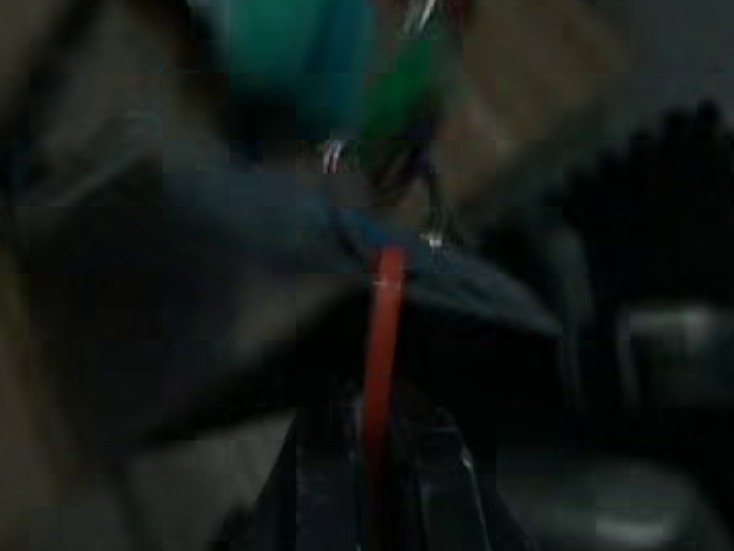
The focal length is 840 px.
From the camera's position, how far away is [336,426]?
89mm

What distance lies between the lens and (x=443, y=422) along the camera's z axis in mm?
89

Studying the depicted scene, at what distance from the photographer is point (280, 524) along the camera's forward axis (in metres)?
0.076

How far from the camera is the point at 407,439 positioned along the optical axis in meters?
0.085

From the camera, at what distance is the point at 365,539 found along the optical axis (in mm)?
75

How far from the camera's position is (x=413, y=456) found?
83 mm
